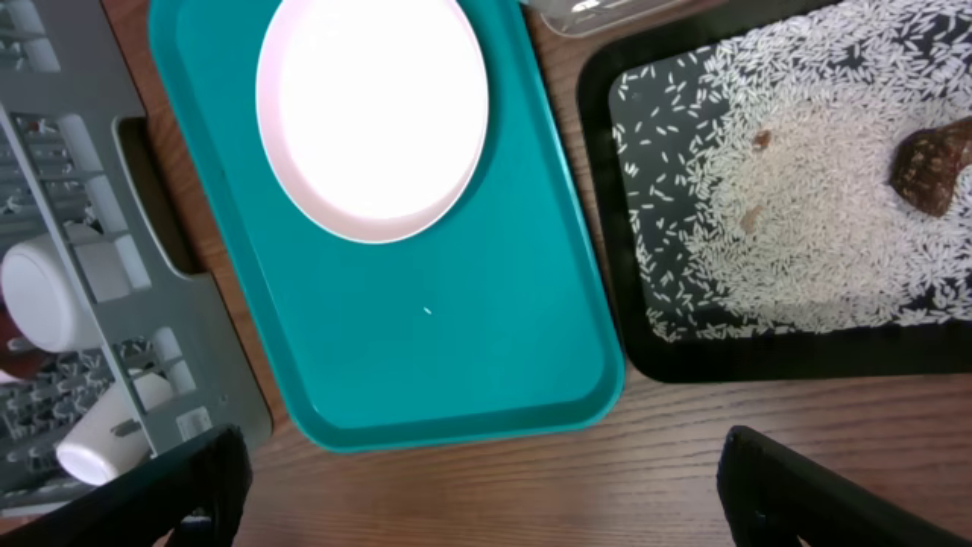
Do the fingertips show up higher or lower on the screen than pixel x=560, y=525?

higher

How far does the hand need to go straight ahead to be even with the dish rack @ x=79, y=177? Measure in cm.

30.8

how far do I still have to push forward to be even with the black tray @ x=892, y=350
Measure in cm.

14.6

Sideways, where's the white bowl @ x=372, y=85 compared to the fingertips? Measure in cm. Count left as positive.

7.8

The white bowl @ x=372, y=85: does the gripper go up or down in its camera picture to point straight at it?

up

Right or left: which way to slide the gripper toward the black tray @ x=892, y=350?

right

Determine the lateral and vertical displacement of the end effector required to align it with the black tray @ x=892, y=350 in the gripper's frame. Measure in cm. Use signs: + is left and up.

[-21.5, -7.3]

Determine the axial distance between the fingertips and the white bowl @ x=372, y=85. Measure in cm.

29.4

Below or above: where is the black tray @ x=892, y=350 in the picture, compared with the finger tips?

above

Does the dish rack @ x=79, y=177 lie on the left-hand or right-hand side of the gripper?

left

